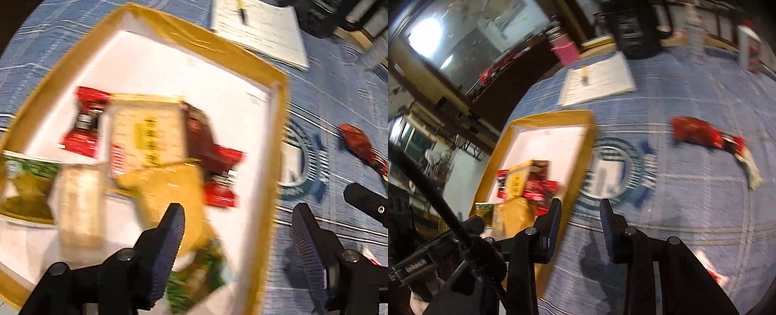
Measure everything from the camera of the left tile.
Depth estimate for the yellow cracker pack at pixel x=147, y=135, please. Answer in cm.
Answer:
Somewhere near 20.9 cm.
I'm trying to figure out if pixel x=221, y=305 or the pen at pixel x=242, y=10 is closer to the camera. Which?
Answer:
Pixel x=221, y=305.
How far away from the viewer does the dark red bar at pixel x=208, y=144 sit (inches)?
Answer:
I'd say 8.5 in.
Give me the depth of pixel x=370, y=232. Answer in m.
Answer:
Roughly 0.264 m from the viewpoint.
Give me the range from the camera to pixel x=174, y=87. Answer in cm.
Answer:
Maybe 26.3 cm.
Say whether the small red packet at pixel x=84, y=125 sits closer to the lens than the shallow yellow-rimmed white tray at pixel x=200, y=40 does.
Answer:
Yes
